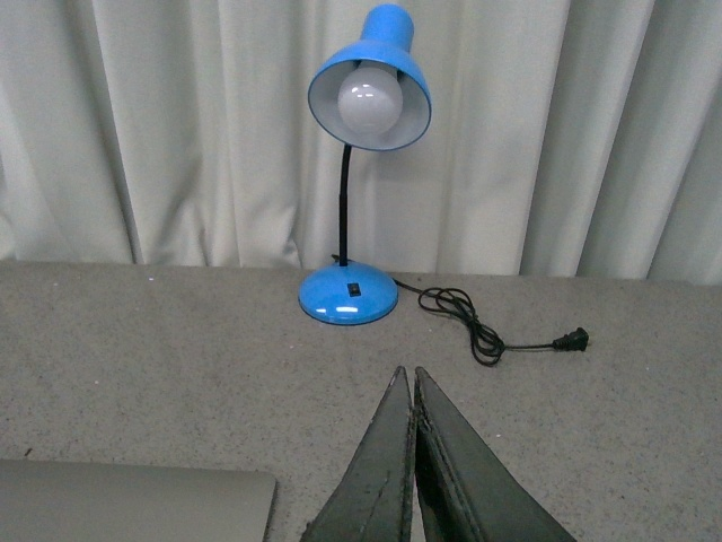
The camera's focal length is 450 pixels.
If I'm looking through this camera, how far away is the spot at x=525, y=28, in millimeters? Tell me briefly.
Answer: Measured from the camera, the spot at x=525, y=28 is 528 mm away.
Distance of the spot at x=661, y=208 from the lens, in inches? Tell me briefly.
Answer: Measured from the camera, the spot at x=661, y=208 is 24.9 in away.
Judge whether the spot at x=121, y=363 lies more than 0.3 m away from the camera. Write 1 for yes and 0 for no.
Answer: 1
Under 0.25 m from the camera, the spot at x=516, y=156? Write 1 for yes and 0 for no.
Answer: 0
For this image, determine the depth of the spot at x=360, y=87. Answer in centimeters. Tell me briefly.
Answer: The depth of the spot at x=360, y=87 is 39.9 cm.
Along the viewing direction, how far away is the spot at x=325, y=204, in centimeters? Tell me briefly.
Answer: The spot at x=325, y=204 appears at a camera distance of 65.9 cm.
